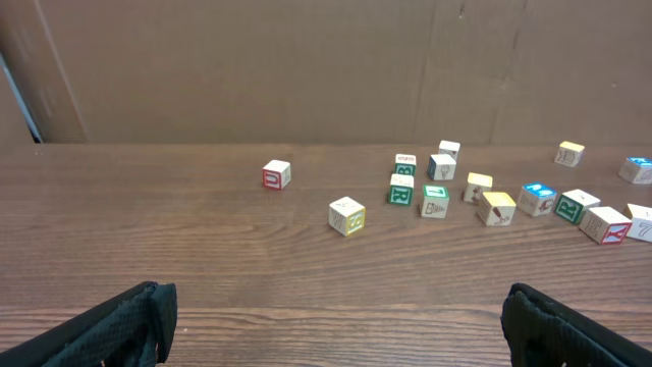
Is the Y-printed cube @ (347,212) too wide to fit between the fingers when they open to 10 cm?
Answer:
No
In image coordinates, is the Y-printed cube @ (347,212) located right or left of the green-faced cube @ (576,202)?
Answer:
Left
